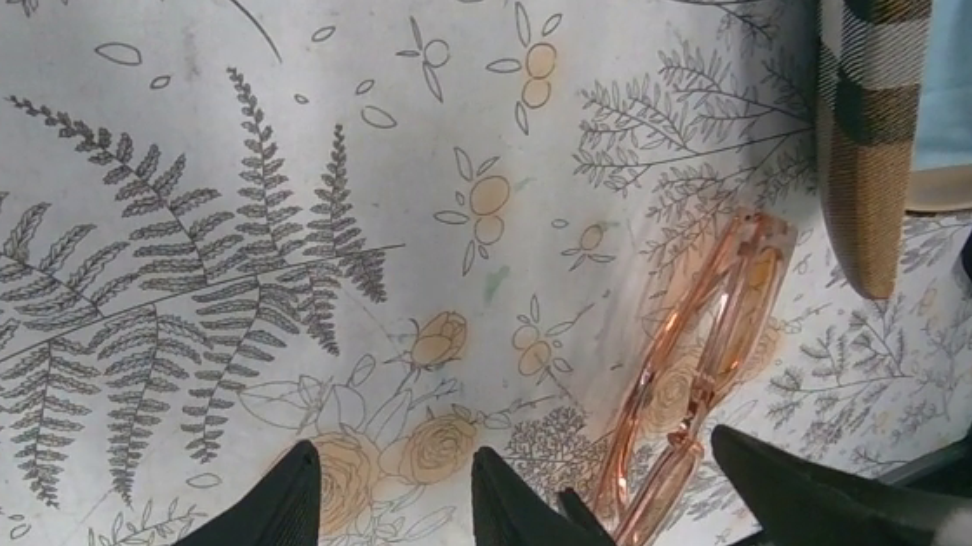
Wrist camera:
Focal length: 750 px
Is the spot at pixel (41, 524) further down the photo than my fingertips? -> Yes.
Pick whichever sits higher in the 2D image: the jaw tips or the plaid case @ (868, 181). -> The plaid case @ (868, 181) is higher in the 2D image.
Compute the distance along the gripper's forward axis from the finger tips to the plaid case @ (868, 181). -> The plaid case @ (868, 181) lies ahead of the gripper tips, along the gripper axis, by 94 millimeters.
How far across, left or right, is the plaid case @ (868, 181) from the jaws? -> The lateral shift required before the jaws line up with the plaid case @ (868, 181) is 133 millimeters to the right.
